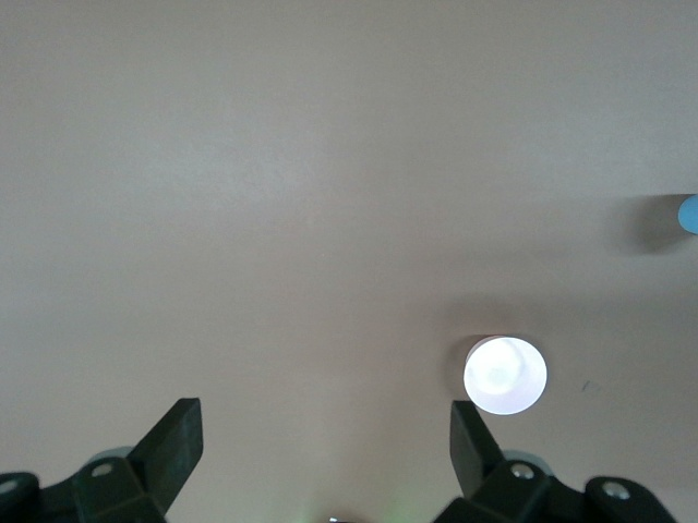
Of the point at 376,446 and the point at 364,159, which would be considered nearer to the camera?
the point at 364,159

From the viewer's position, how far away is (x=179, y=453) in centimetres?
13.1

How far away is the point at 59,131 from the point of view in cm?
62.9

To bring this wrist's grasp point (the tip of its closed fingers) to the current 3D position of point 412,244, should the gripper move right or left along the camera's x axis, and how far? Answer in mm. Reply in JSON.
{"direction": "right", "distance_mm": 100}

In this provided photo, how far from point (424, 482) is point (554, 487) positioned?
654mm

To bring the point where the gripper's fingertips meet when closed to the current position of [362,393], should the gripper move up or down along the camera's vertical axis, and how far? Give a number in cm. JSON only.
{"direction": "down", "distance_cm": 13.9}

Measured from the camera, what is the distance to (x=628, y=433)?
2.143 ft

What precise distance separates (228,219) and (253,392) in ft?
0.910

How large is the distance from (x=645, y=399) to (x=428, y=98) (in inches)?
22.12

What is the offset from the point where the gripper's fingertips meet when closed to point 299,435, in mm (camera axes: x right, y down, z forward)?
(-75, 211, 517)

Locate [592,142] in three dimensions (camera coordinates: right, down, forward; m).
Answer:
(0.340, -0.176, 0.594)

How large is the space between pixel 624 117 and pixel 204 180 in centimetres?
60.8

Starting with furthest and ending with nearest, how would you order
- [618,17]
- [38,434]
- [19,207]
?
[38,434] > [19,207] > [618,17]

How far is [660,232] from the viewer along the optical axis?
607mm

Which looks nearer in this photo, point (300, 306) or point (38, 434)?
point (300, 306)

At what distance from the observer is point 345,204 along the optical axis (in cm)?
62.4

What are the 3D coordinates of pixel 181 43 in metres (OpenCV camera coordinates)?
(-0.245, -0.320, 0.600)

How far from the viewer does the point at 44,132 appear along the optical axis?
0.630 meters

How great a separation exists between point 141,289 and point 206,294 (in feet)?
0.345

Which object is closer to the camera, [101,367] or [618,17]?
[618,17]

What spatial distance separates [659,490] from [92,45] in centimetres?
109.7

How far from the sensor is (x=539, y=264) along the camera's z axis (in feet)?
2.042

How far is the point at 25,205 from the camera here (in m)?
0.649

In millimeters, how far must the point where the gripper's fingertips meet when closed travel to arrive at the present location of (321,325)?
491

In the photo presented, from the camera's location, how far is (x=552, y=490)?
0.101 metres

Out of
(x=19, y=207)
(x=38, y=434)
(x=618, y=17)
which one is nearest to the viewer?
(x=618, y=17)

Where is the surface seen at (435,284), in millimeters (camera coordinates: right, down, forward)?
(125, 28, 635)
